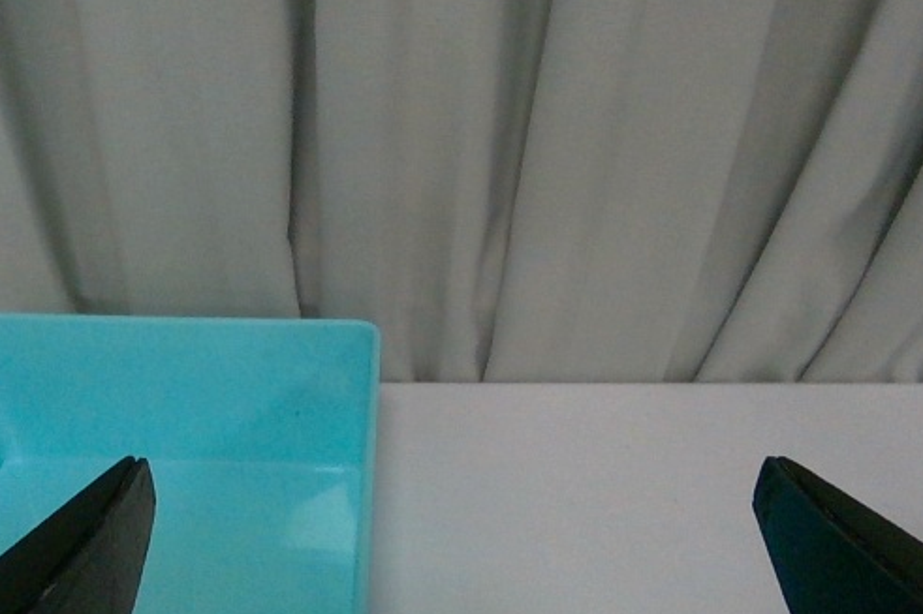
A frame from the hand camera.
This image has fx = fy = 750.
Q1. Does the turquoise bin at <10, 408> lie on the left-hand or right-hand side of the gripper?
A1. left

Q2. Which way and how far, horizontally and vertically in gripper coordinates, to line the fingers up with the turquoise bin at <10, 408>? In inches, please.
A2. left: 8.9, down: 8.1

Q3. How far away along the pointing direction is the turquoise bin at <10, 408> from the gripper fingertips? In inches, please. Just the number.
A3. 10.9

